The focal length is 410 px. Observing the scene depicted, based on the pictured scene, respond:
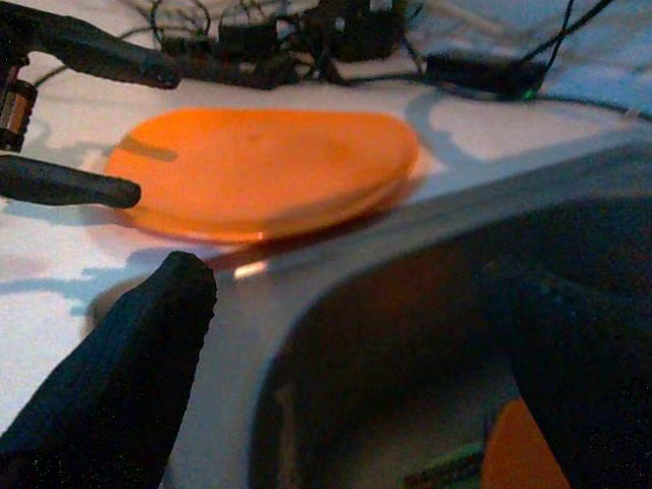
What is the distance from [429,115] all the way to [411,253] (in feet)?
0.76

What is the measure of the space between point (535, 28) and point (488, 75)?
71 millimetres

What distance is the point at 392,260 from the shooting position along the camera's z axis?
8.73 inches

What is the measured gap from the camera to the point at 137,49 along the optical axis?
189 millimetres

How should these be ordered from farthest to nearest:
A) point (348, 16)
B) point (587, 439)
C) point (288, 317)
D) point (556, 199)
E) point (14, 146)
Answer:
1. point (348, 16)
2. point (556, 199)
3. point (14, 146)
4. point (288, 317)
5. point (587, 439)

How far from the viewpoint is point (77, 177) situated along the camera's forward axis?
0.18 m

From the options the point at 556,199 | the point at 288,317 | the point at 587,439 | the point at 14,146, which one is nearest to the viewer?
the point at 587,439

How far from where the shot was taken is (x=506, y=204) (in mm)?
265

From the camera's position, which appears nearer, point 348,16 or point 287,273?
point 287,273

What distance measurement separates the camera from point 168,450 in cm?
7.2

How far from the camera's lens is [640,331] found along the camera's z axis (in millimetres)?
64

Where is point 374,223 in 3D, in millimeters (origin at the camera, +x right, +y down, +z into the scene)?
(28, -10, 236)

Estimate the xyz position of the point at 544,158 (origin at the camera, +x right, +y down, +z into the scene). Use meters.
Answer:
(0.172, -0.065, 0.318)

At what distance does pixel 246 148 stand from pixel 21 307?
0.19 m

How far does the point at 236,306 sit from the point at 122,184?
0.08 m

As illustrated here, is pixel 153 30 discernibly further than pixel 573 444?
Yes

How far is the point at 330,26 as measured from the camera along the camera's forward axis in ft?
2.00

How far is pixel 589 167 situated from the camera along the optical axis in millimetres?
301

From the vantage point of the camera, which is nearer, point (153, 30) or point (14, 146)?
point (14, 146)

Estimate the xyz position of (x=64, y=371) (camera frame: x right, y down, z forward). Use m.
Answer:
(-0.039, 0.020, 0.061)

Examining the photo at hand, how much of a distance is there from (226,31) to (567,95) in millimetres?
412

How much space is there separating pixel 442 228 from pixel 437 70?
0.36 m

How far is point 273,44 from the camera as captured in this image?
52.7cm
